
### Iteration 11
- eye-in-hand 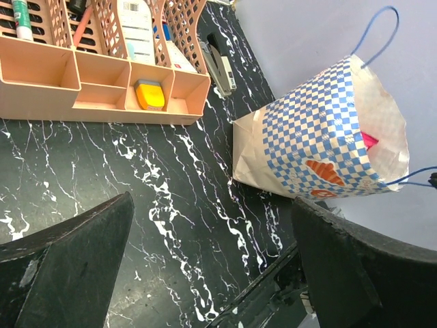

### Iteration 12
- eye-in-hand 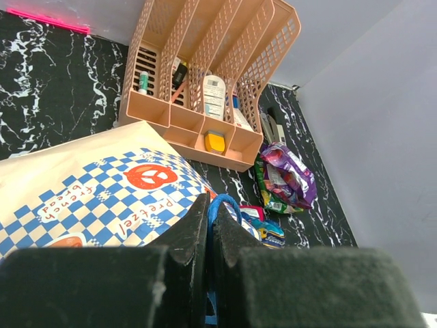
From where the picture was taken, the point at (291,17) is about twenty-five inches away.
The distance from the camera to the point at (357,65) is thirty-four inches.
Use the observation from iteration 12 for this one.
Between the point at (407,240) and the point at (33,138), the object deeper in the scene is the point at (407,240).
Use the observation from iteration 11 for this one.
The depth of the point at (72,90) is thirteen inches.
